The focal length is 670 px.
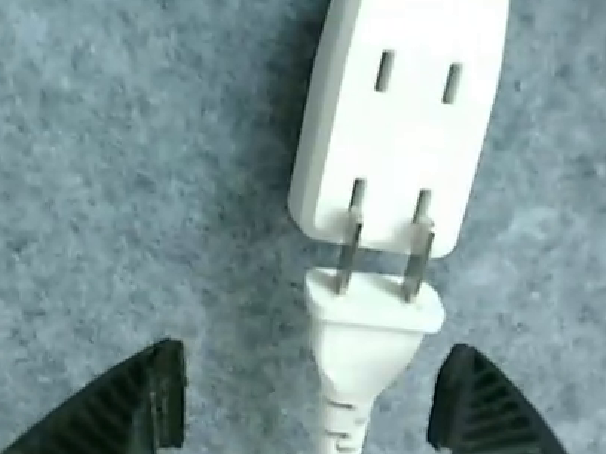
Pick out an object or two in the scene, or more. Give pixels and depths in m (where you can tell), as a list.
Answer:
- white outlet block (397, 98): 0.120 m
- white two-prong plug (375, 337): 0.125 m
- prongs (345, 263)

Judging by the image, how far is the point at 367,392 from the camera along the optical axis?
0.418ft

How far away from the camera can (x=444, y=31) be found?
0.12 meters

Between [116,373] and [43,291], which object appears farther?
[43,291]

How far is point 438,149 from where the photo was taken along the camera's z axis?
123mm

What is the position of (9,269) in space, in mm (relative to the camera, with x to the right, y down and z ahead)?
(-64, 9, 142)

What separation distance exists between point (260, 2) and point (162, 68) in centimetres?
2.5

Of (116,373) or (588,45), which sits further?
(588,45)

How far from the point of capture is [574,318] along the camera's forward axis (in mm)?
163

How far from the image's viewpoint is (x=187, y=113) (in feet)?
0.47

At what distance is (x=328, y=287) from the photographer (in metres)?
0.13

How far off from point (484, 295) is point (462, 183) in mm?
44

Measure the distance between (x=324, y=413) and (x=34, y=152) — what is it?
0.08 metres

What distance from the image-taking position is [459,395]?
0.11 meters

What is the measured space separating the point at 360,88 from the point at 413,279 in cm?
3.6

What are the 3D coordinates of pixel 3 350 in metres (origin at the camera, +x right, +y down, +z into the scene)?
(-0.067, 0.028, 0.146)

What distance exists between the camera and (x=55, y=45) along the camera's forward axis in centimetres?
13.5
